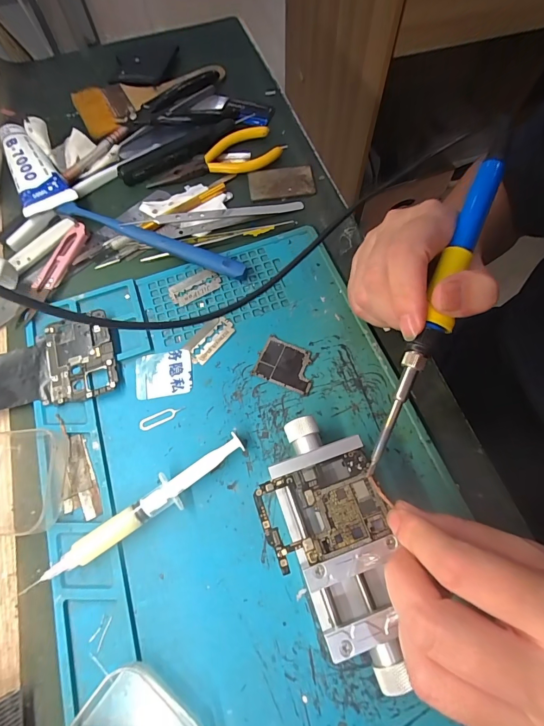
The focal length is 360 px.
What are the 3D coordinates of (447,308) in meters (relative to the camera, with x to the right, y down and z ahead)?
(0.091, -0.028, 0.188)

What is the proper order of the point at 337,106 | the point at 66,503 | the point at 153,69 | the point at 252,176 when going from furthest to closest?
1. the point at 337,106
2. the point at 153,69
3. the point at 252,176
4. the point at 66,503

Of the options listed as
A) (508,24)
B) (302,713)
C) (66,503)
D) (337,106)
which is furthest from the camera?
(337,106)

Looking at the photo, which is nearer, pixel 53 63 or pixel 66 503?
pixel 66 503

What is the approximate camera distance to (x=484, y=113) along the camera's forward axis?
1.11m

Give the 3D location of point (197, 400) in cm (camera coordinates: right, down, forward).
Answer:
(-5.3, 2.7, 25.8)

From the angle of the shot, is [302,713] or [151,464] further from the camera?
[151,464]

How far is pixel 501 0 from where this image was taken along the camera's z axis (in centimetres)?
62.5

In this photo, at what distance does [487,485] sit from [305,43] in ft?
3.47

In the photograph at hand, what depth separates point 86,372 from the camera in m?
0.26

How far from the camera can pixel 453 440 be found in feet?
0.80

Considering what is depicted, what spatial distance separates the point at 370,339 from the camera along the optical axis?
27.2 cm

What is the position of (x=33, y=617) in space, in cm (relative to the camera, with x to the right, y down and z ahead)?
(-13.9, 14.8, 21.2)

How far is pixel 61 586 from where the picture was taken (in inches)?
8.30

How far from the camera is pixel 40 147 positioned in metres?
0.34

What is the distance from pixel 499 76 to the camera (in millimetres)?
1030

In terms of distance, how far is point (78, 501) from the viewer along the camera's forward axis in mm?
234

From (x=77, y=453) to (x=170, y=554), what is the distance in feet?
0.30

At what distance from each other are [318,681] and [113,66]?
1.981 feet

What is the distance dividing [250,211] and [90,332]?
0.17 meters

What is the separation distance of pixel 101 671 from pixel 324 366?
222 mm

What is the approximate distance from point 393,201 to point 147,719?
1165 millimetres

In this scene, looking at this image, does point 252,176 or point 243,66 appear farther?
point 243,66
